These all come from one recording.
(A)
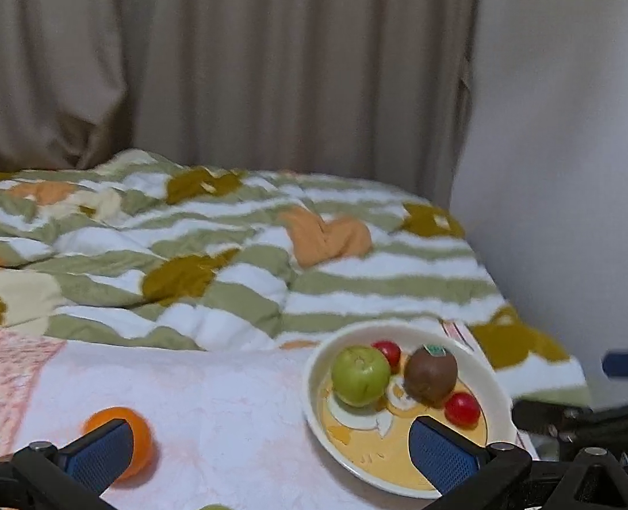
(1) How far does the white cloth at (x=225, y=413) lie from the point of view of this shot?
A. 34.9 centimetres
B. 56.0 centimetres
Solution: A. 34.9 centimetres
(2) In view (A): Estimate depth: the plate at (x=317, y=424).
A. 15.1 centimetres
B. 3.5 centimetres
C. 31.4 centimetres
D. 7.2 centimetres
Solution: C. 31.4 centimetres
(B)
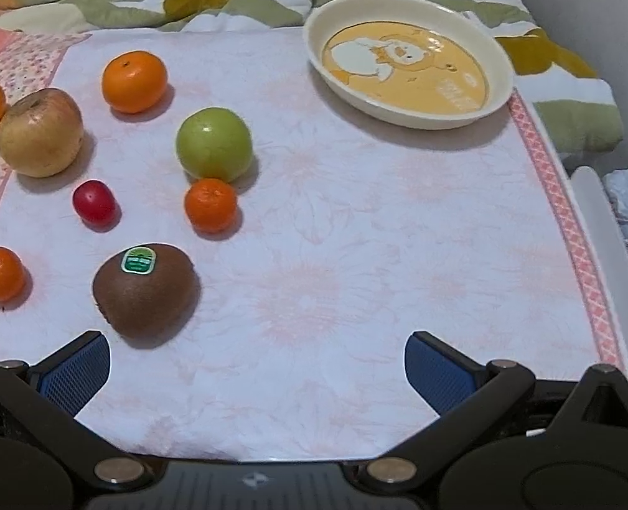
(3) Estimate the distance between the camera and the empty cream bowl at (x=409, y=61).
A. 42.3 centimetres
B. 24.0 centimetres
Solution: A. 42.3 centimetres
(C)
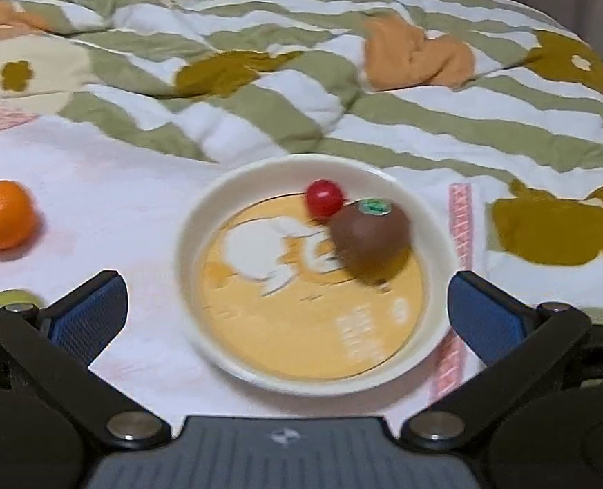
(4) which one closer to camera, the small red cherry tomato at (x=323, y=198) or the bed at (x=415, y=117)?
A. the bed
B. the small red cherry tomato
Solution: B. the small red cherry tomato
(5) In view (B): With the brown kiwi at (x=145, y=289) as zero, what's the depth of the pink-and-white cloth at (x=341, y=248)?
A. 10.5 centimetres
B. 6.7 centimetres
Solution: B. 6.7 centimetres
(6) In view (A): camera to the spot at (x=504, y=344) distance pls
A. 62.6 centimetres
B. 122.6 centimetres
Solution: A. 62.6 centimetres
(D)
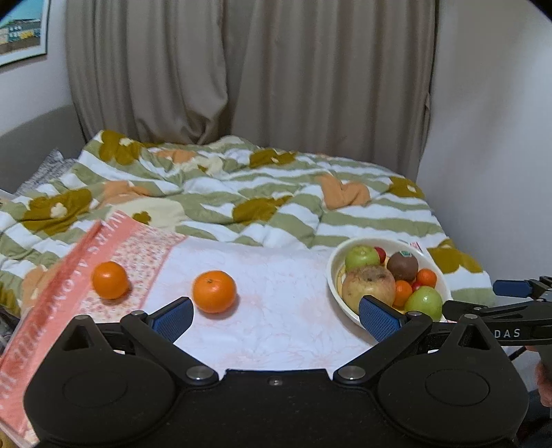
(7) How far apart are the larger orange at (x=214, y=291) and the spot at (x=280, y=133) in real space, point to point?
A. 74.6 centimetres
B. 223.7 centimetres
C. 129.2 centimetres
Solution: C. 129.2 centimetres
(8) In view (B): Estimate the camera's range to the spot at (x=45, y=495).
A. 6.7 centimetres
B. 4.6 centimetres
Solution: B. 4.6 centimetres
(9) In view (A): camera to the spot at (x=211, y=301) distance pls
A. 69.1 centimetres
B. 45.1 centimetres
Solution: A. 69.1 centimetres
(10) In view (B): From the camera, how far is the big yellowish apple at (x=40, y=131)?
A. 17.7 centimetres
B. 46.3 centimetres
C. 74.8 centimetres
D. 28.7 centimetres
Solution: D. 28.7 centimetres
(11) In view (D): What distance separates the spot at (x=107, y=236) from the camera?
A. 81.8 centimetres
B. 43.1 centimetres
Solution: B. 43.1 centimetres
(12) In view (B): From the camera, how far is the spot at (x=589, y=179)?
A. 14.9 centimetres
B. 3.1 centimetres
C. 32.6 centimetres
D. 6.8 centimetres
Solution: C. 32.6 centimetres
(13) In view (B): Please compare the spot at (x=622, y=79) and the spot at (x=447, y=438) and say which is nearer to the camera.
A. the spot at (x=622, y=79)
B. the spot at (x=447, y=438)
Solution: B. the spot at (x=447, y=438)
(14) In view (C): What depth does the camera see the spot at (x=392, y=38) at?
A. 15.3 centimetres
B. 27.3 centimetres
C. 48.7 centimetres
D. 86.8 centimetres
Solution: D. 86.8 centimetres
